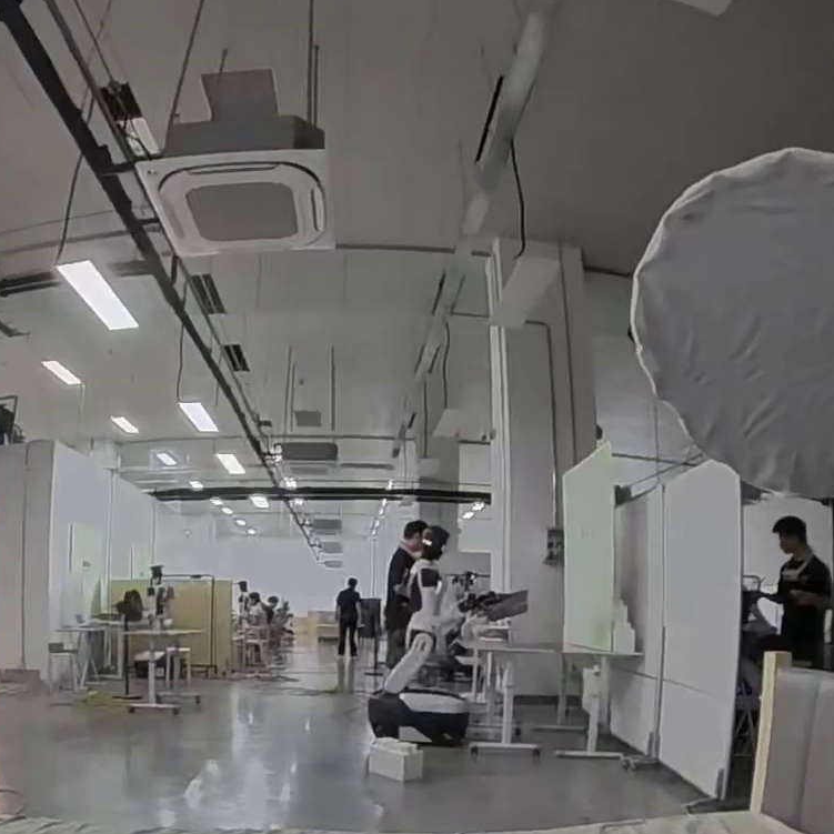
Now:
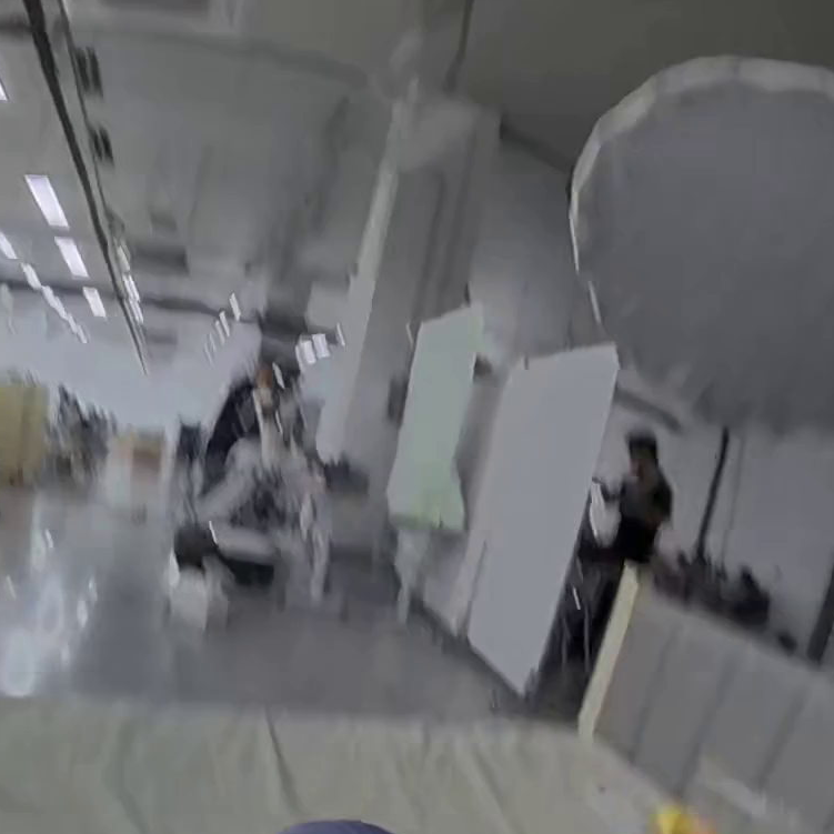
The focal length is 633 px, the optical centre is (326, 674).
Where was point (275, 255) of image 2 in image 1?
[417, 431]
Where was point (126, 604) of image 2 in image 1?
[327, 772]
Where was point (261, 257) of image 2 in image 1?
[404, 434]
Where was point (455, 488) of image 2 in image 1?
[623, 615]
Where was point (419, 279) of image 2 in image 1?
[550, 425]
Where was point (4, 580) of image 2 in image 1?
[209, 763]
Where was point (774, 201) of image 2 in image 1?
[788, 272]
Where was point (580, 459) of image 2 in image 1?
[726, 559]
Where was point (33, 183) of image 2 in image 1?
[184, 404]
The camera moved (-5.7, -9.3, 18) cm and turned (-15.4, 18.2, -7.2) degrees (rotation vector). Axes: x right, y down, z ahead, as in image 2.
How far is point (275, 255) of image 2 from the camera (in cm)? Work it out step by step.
In image 1: (417, 431)
Lens distortion: too large to triangulate
Depth ≈ 640.7 cm
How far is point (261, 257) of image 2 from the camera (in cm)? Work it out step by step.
In image 1: (404, 434)
Lens distortion: too large to triangulate
Depth ≈ 638.0 cm
